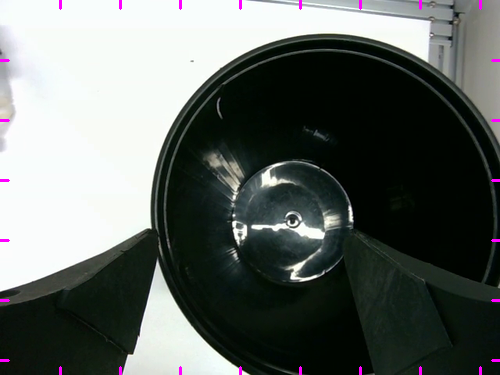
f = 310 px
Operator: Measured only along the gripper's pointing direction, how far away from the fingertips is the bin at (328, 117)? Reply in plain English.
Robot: The bin at (328, 117) lies ahead of the gripper tips, along the gripper axis, by 17.9 centimeters.
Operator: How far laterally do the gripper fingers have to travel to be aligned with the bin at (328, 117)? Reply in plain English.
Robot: In the left-right direction, the bin at (328, 117) is displaced from the claw by 7.8 centimeters right.
